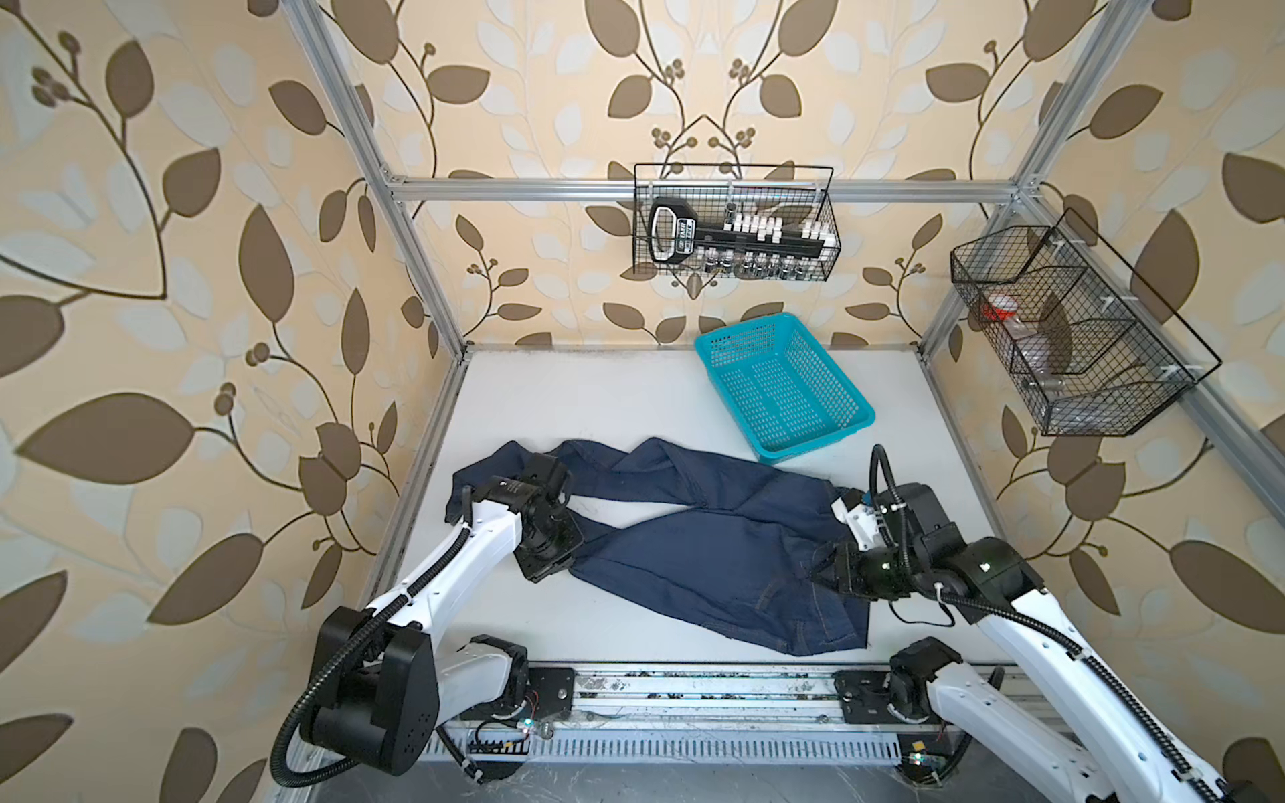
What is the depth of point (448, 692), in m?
0.511
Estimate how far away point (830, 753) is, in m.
0.713
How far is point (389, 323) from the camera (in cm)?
101.2
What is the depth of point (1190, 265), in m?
0.645
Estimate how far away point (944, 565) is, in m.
0.527
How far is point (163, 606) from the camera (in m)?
0.542
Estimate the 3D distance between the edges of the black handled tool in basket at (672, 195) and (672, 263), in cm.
11.9
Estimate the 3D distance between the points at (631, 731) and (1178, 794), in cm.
59.4
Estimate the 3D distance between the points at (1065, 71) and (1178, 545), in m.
0.739
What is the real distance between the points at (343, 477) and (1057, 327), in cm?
122.9
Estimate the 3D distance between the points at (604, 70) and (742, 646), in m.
0.960
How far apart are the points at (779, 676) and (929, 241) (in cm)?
89.3
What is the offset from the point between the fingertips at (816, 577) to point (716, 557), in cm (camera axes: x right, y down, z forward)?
-13.7, 0.9, 11.7
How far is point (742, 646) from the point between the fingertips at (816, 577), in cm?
18.0
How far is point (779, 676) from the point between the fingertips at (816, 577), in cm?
18.4
